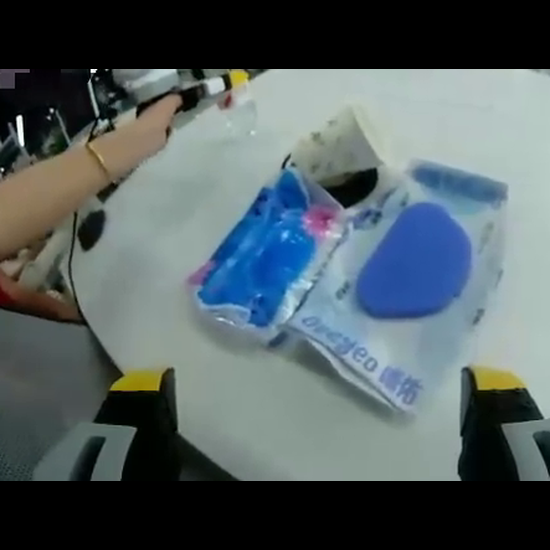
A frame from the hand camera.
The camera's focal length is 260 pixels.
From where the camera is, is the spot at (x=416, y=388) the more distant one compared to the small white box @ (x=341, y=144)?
No

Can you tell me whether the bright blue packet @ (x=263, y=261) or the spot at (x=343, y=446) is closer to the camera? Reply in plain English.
The spot at (x=343, y=446) is nearer.

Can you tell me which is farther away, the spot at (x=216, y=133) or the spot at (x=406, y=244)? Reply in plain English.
The spot at (x=216, y=133) is farther.

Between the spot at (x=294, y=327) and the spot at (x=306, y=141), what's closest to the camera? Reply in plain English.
The spot at (x=294, y=327), it seems.

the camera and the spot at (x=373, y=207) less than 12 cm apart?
No

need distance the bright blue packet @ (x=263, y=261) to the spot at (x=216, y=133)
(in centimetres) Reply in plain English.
Approximately 40 cm.

